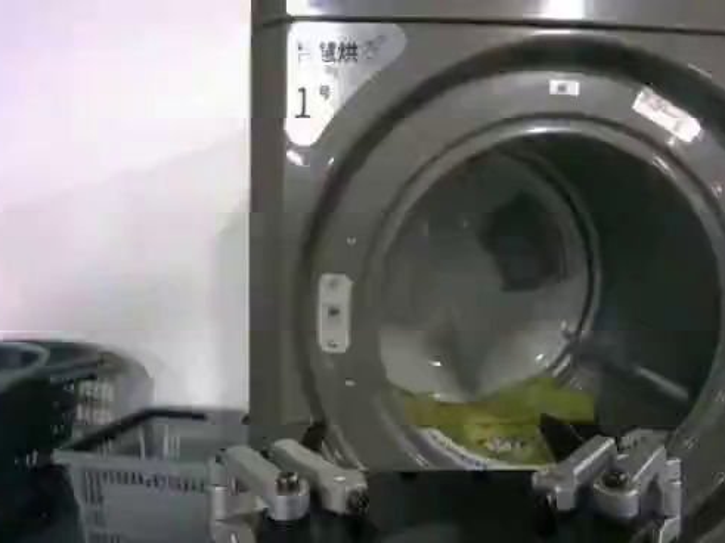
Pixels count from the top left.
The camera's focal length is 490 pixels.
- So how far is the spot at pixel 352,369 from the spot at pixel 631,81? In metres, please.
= 0.160
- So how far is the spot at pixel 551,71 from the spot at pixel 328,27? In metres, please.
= 0.090
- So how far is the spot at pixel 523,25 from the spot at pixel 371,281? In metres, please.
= 0.115
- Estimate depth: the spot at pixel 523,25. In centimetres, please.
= 18.4
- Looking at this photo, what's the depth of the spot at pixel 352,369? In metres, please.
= 0.192
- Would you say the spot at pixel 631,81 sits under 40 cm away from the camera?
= Yes
